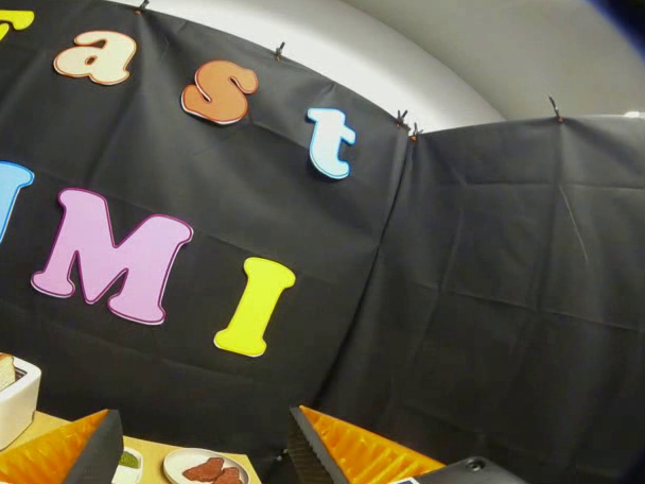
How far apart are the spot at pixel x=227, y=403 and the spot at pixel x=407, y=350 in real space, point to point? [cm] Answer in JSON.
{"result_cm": 57.0}
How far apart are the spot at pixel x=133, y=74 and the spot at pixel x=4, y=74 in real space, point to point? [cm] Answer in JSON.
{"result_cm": 40.2}
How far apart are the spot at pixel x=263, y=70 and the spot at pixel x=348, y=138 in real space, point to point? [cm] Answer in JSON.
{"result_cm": 39.3}
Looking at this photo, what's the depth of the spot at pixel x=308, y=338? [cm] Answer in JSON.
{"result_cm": 102.5}
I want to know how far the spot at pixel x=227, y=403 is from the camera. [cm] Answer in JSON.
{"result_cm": 86.5}
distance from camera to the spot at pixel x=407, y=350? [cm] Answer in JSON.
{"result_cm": 99.5}
